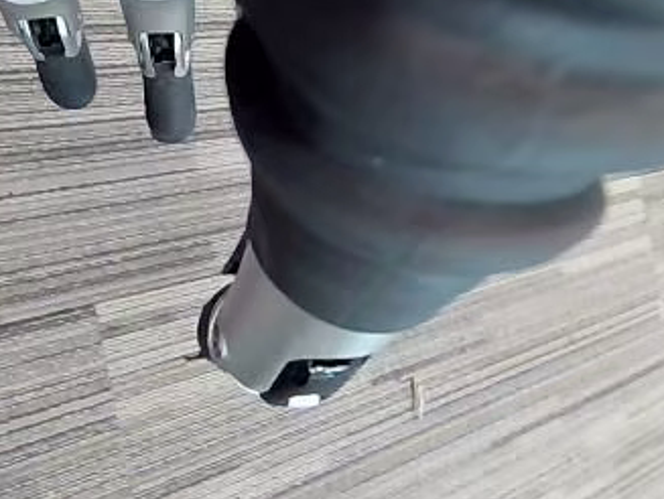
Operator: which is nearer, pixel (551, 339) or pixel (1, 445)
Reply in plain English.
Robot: In the comparison between pixel (551, 339) and pixel (1, 445), the closer to the camera is pixel (1, 445).
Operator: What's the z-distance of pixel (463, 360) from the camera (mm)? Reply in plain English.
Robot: By my estimate, pixel (463, 360) is 804 mm from the camera.
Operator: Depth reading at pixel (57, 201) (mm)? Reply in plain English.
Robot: Relative to the camera, pixel (57, 201) sits at a depth of 526 mm.
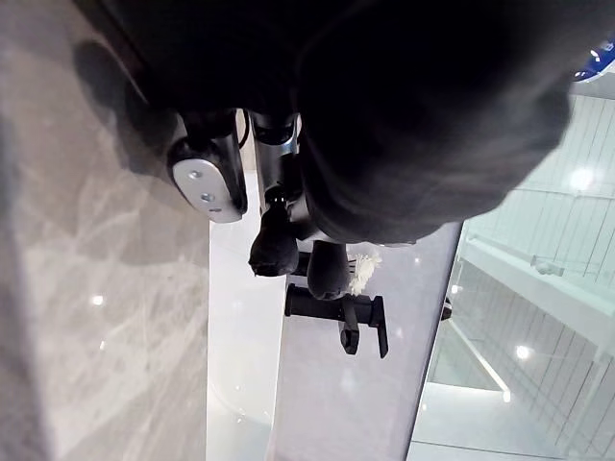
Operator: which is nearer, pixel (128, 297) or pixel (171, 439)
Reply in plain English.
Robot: In the comparison between pixel (128, 297) and pixel (171, 439), the closer to the camera is pixel (128, 297).
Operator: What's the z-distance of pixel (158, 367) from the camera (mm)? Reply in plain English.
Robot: By my estimate, pixel (158, 367) is 87 mm from the camera.
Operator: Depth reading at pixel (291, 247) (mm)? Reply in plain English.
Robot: Relative to the camera, pixel (291, 247) sits at a depth of 101 mm.
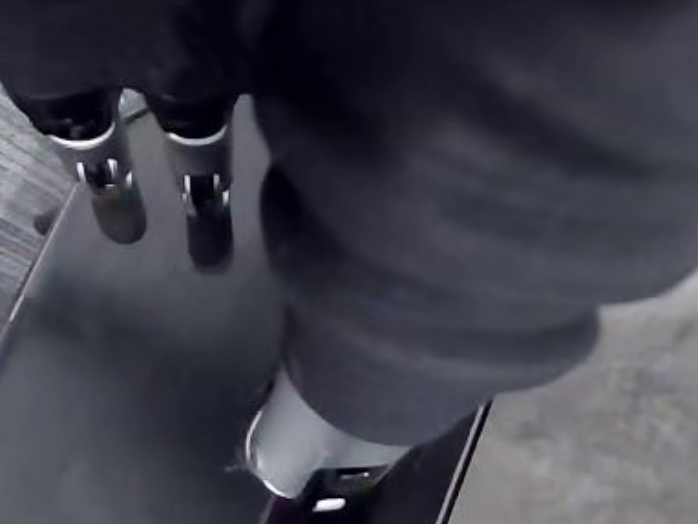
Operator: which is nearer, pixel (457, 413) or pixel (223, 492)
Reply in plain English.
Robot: In the comparison between pixel (457, 413) and pixel (223, 492), the closer to the camera is pixel (457, 413).
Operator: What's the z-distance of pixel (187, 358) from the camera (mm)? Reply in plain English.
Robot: By my estimate, pixel (187, 358) is 191 mm from the camera.
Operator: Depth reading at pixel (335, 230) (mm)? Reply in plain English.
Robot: Relative to the camera, pixel (335, 230) sits at a depth of 63 mm.
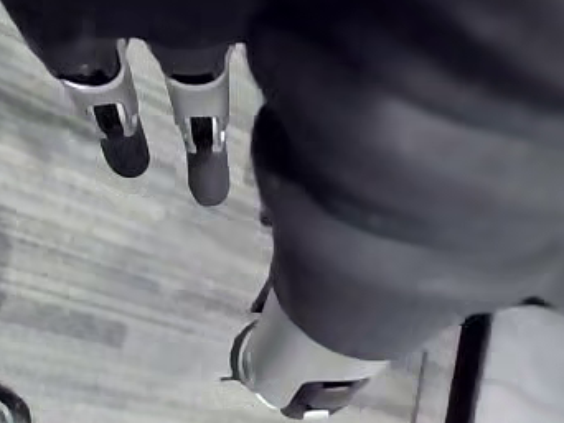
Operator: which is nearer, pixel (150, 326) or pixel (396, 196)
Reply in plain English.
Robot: In the comparison between pixel (150, 326) and pixel (396, 196), the closer to the camera is pixel (396, 196).
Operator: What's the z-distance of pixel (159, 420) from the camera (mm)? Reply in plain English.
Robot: By my estimate, pixel (159, 420) is 552 mm from the camera.
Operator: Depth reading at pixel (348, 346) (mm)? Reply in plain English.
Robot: Relative to the camera, pixel (348, 346) sits at a depth of 83 mm.
